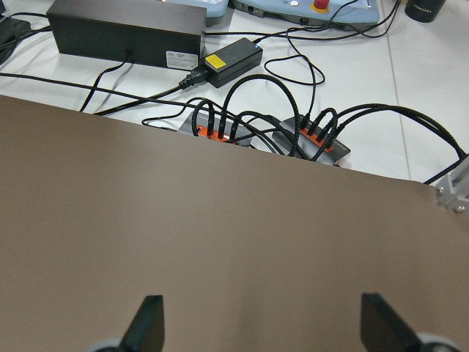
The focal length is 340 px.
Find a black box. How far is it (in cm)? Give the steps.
Position in the image: (162, 33)
Opposite edges: (49, 19), (204, 39)
Size in the image = √((204 - 49)² + (39 - 19)²) = 156 px
Real size ≈ 21.8 cm
Depth = focal length × real size / size in the image = 340 × 21.8 / 156 = 47.5 cm
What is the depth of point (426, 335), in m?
0.280
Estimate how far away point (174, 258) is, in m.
0.293
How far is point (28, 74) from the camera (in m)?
0.488
